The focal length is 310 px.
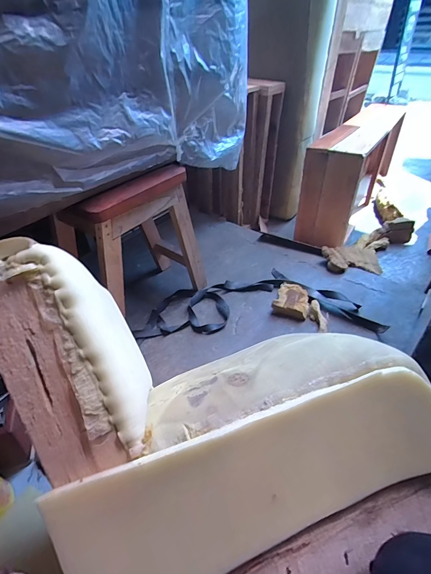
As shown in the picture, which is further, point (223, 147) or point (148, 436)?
point (223, 147)

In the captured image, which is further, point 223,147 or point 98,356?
point 223,147

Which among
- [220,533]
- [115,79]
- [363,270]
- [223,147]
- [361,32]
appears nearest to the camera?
[220,533]

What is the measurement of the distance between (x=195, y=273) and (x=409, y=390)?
0.813 meters

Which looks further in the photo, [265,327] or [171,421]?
[265,327]

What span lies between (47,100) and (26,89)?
3.6cm

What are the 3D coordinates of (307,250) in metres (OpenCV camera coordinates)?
(0.399, -0.158, 1.355)

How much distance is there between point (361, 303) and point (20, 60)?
3.606 ft

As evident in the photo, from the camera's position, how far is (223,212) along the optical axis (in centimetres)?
182.5

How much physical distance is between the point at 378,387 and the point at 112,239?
2.143ft

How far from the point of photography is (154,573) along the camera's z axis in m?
0.336

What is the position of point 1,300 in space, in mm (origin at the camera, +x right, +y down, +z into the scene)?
(-248, 15, 362)

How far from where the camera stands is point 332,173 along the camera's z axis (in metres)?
1.361

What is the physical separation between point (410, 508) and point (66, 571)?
41.7 cm

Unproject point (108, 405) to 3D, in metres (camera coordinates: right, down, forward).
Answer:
(-0.122, 0.137, 0.359)

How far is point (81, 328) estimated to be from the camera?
0.367 metres

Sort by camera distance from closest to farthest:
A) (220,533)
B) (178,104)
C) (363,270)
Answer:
1. (220,533)
2. (178,104)
3. (363,270)

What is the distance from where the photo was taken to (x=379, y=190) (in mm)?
1964

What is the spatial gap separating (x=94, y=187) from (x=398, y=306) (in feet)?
3.378

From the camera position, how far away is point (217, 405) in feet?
1.315

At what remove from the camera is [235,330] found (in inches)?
41.40

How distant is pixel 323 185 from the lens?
1.414 m

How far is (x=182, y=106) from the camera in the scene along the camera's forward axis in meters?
0.815
